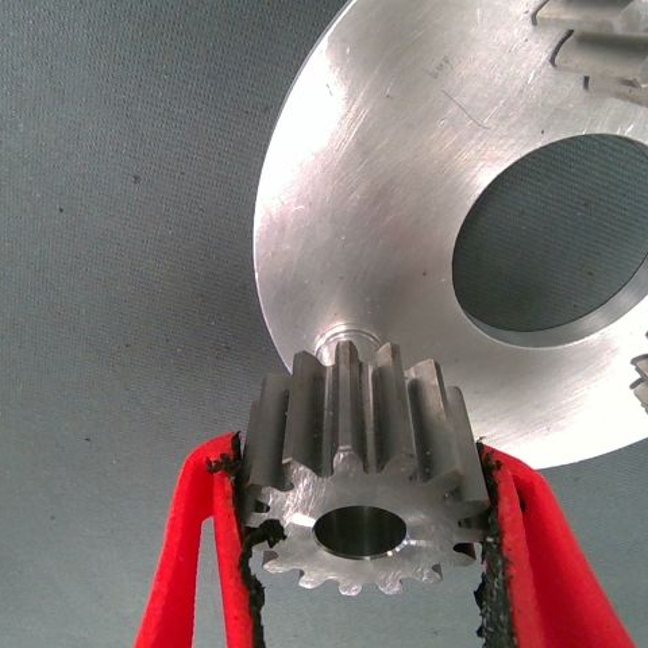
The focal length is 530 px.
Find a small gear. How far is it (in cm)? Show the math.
Location: (361, 459)
Edge pixels: (243, 468), (479, 468)
Size in the image = 479 - 243 = 236 px
Real size ≈ 3.7 cm
Depth = focal length × real size / size in the image = 530 × 3.7 / 236 = 8.3 cm
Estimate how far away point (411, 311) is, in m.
0.129
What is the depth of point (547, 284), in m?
0.132
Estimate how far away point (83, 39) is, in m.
0.102
